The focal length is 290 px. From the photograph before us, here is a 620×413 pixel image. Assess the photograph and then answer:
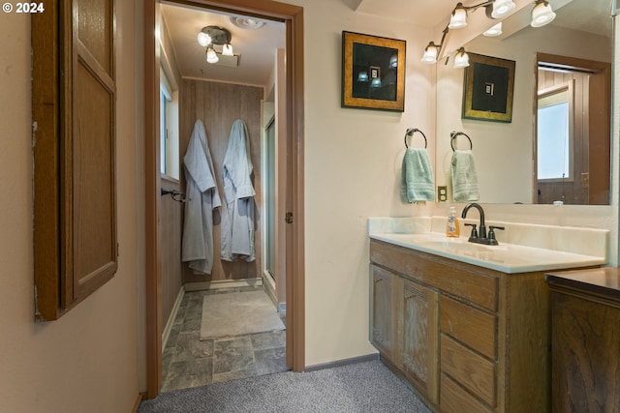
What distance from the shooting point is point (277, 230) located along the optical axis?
9.29 feet

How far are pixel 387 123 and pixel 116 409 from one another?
2.06 m

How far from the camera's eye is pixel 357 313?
192 centimetres

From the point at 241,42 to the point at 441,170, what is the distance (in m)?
1.99

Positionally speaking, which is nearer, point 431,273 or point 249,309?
point 431,273

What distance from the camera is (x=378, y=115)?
6.36 feet

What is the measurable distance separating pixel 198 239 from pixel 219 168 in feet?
2.79

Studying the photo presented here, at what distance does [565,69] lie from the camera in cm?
135

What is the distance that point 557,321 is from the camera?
965mm

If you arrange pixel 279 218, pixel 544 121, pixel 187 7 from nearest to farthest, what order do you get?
pixel 544 121 → pixel 187 7 → pixel 279 218

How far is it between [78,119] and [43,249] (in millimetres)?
337

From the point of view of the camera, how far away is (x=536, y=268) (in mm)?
1039

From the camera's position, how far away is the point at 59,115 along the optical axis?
66cm

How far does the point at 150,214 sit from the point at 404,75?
1.80 m

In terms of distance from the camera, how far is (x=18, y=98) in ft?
1.98

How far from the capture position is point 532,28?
1475 millimetres

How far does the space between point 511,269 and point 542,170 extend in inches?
29.0

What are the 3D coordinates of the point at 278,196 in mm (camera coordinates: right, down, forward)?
(-292, -90, 2707)

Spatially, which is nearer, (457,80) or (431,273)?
(431,273)

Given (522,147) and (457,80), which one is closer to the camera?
(522,147)

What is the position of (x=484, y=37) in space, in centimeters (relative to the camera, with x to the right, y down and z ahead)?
(105, -101, 175)

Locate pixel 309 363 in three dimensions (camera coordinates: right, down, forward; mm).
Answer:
(-3, 981, 1826)

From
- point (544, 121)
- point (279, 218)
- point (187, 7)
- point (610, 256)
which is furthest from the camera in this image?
point (279, 218)
